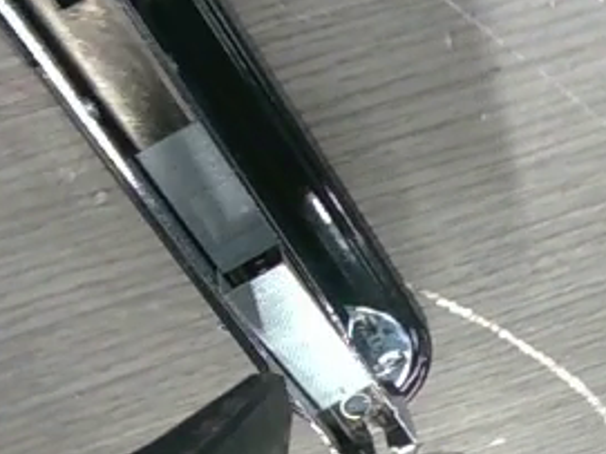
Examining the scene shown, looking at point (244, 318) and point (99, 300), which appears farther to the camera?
point (99, 300)

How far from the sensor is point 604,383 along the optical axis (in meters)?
0.212

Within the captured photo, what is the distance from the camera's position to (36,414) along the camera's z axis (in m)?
0.202

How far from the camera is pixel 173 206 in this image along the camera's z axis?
155mm

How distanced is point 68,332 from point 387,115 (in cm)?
8.1

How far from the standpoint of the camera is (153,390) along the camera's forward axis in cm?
20.2

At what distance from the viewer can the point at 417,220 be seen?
0.188 metres

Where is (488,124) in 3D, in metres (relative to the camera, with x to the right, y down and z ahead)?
(0.038, -0.021, 0.179)

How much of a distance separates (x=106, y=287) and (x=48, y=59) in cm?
5.7

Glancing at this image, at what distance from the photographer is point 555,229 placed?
0.627ft

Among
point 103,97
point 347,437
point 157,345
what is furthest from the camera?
point 157,345

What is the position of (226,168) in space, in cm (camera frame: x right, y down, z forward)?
(-1.2, -1.0, 15.3)

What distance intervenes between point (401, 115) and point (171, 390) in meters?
0.081

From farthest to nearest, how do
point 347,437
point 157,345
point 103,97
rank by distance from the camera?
1. point 157,345
2. point 347,437
3. point 103,97

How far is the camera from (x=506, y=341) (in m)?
0.204

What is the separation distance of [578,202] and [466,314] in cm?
3.6

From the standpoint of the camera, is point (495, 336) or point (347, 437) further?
point (495, 336)

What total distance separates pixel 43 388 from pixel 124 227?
4.3 centimetres

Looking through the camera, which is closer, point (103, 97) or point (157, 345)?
point (103, 97)

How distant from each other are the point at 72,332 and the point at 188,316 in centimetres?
2.4

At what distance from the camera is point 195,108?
152 millimetres

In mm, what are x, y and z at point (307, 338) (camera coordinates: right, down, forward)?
(1, 21, 162)

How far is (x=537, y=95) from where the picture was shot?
0.580ft
